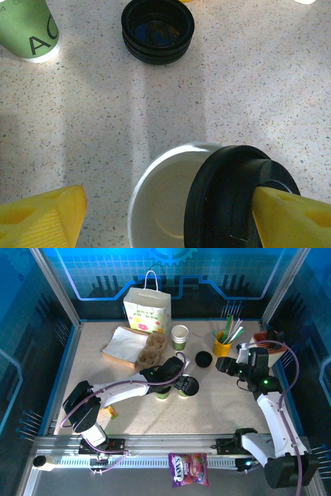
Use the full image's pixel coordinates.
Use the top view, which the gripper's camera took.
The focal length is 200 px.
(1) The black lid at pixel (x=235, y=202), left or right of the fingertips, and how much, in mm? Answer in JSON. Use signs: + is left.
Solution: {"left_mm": -30}
